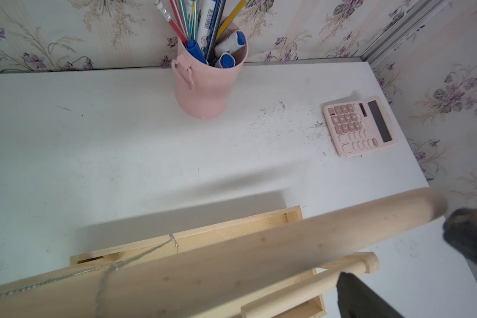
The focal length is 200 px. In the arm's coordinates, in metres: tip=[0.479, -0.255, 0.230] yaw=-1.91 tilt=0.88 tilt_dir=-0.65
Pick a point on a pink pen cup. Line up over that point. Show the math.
Pink pen cup: at (203, 83)
Where the gripper would land: (190, 261)
Gap right in the picture ~ -0.012 m, after correcting for the viewing angle (in raw pixels, the point is right of the landing spot)
Gap up in the picture ~ 0.212 m
Picture right, in the arm's axes = (cos(yaw), sin(yaw)) = (cos(-1.91), sin(-1.91)) = (-0.333, -0.943)
Picture up, in the arm's axes = (-sin(yaw), cos(yaw)) = (0.943, -0.333)
Move = gap right * picture right + gap up * picture up = -0.012 * (-0.333, -0.943) + 0.212 * (0.943, -0.333) = (0.204, -0.059) m
Goal = tip + move = (0.479, -0.255) + (0.204, -0.059) = (0.683, -0.314) m
Distance to move = sqrt(0.204**2 + (-0.059)**2) = 0.212 m
Already lined up (within 0.02 m)? 0.212 >= 0.02, so no
